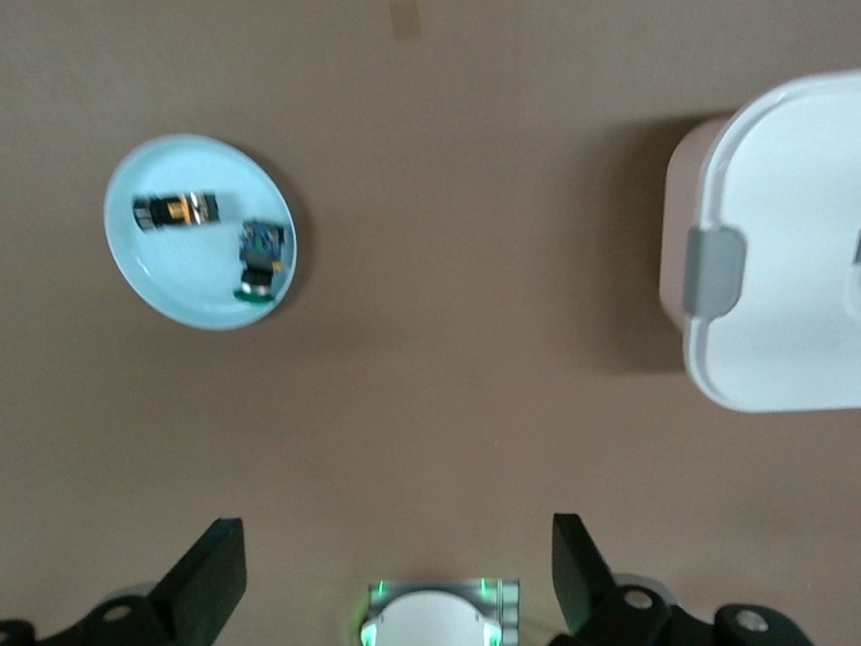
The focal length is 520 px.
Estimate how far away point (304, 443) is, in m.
0.602
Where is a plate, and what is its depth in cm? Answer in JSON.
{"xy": [187, 285], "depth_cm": 53.4}
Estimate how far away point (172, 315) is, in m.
0.529
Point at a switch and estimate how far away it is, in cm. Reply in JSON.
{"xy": [178, 209], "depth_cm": 46.9}
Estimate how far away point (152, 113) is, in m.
0.476
